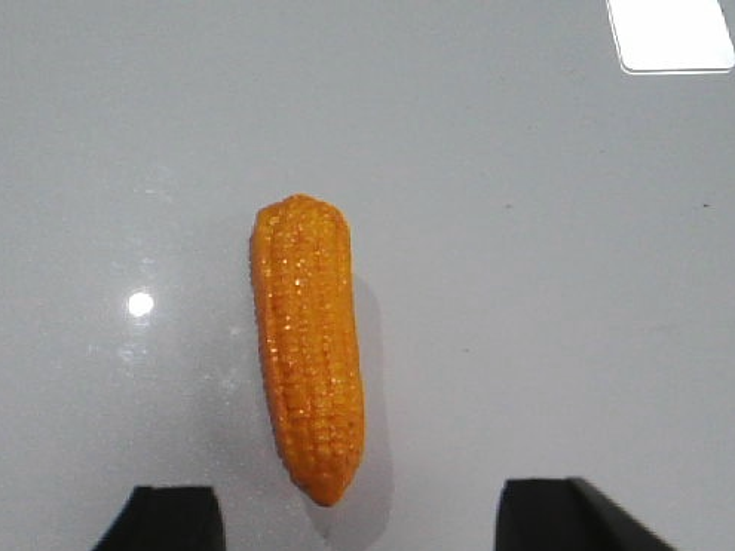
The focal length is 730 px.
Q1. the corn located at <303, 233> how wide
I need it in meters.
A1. 0.039 m

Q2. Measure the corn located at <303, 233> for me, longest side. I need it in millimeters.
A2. 133 mm

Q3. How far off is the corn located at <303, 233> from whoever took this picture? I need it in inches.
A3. 12.3 in

